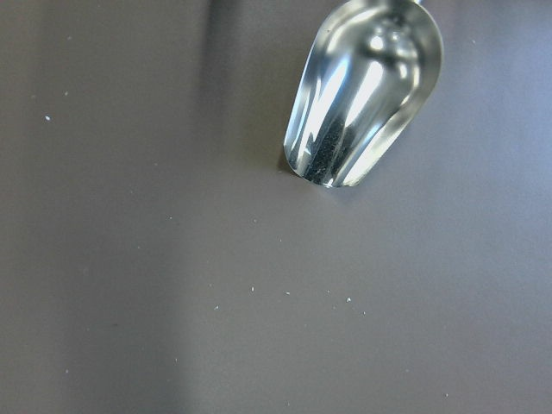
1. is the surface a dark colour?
Yes, it's dark grey.
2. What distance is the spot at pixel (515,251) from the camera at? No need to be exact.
Looks like 35 centimetres.
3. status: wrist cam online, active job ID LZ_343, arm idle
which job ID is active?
LZ_343
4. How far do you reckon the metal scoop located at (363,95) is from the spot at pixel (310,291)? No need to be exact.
Around 16 centimetres.
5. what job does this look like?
Unclear, maybe handling a scoop
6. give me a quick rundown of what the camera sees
A shiny metal scoop lies near the top of the view, with its open end pointing down and to the left. It's on a plain dark grey surface dotted with small pale specks. Nothing else stands out.
